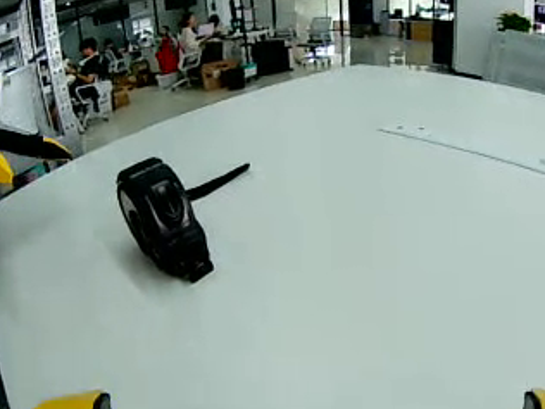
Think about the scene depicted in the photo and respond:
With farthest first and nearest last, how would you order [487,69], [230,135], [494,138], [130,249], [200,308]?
1. [487,69]
2. [230,135]
3. [494,138]
4. [130,249]
5. [200,308]

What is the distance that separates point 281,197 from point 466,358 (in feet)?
0.829

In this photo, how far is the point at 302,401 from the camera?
18.3cm

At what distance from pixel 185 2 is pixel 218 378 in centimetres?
672.7

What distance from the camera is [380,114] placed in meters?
0.631

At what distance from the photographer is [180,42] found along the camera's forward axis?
4.527 metres

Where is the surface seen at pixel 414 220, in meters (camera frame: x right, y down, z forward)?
(0.133, 0.014, 0.324)

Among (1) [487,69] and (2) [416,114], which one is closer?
(2) [416,114]

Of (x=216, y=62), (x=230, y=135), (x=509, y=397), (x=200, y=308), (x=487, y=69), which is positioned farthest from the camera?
(x=216, y=62)

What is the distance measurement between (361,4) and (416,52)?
4.157ft

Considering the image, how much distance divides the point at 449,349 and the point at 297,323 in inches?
4.01

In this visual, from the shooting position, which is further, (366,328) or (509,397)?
(366,328)

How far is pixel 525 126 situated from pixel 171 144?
0.633 meters

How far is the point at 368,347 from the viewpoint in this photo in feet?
0.685

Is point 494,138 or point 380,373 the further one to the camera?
point 494,138

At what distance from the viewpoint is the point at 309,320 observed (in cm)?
23.7

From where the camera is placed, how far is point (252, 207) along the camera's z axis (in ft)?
1.251

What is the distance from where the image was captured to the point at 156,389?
0.658 feet

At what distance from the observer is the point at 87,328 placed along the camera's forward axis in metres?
0.253

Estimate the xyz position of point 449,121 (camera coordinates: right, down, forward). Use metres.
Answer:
(0.302, -0.149, 0.569)

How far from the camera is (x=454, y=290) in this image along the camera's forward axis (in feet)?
0.780

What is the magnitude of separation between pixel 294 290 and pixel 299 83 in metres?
0.791

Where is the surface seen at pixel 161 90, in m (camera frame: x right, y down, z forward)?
(-1.642, -1.650, 4.969)
